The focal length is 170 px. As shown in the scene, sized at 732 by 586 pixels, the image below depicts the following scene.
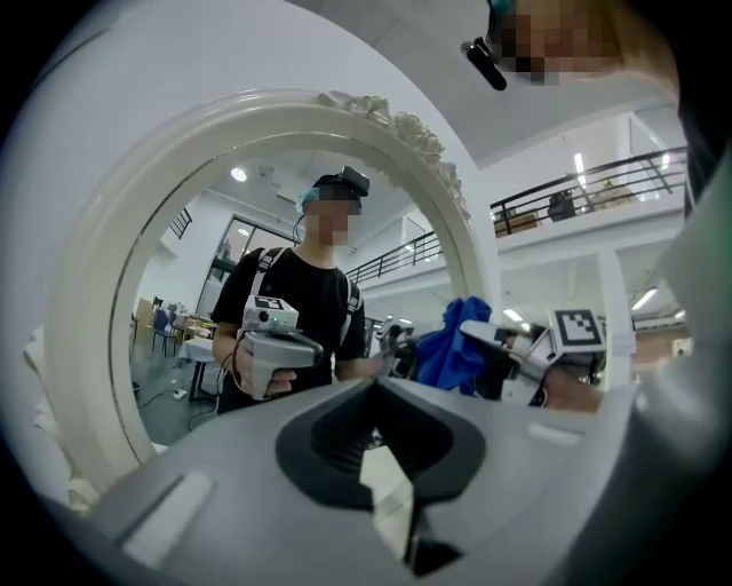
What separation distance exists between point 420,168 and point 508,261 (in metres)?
2.557

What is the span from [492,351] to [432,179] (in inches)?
10.97

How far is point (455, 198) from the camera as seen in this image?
0.260m

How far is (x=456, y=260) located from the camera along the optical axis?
30.2cm

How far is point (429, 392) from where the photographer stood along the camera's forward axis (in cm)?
8.4

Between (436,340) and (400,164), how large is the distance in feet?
0.954

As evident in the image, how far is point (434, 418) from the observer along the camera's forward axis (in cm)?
6.1

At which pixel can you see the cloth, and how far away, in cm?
[456, 343], 22.6 cm

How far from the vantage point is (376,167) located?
0.244 meters

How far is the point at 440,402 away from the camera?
7.1 cm

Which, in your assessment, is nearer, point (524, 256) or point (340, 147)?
point (340, 147)

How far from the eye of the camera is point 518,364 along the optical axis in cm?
15.8

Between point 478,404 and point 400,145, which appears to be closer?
point 478,404

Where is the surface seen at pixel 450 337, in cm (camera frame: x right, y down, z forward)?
(12.6, 6.7, 25.3)

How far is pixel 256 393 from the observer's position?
20.3cm

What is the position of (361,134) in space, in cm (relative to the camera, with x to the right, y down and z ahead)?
(-1.0, -21.8, 18.5)

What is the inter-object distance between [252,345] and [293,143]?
261 millimetres

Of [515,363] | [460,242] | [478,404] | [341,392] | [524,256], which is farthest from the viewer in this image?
[524,256]
